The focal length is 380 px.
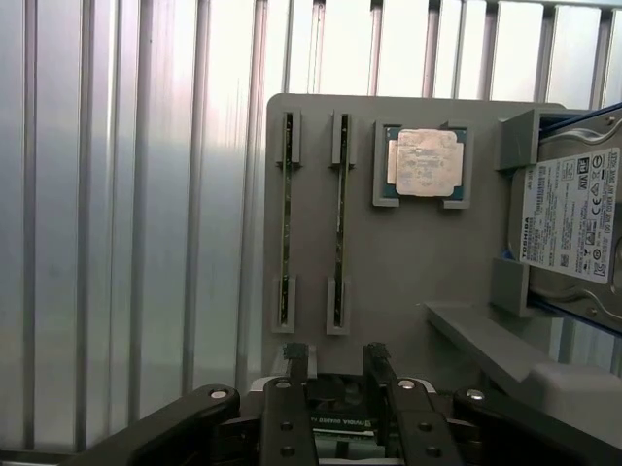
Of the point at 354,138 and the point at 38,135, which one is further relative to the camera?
the point at 38,135

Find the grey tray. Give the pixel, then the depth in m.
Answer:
(407, 251), 0.266 m

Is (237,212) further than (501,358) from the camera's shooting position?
Yes

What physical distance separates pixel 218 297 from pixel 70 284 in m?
0.109

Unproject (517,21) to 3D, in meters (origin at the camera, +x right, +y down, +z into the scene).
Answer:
(0.144, -0.150, 0.263)

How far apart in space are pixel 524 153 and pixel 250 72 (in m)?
0.187

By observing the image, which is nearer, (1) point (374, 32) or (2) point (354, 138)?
(2) point (354, 138)

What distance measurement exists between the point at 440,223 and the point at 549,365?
132mm

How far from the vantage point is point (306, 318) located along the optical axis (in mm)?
268

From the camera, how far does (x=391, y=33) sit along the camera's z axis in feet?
0.864

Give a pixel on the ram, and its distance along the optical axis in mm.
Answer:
(340, 217), 254 mm

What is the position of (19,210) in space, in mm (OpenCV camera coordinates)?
(-209, -20, 273)

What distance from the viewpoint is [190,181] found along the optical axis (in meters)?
0.270

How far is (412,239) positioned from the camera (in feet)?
0.871

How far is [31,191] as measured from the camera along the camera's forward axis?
0.894 feet

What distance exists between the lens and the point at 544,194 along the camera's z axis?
0.719 feet

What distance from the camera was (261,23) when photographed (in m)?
0.264

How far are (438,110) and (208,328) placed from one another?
22.4 centimetres

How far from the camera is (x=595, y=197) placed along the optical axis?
0.592ft
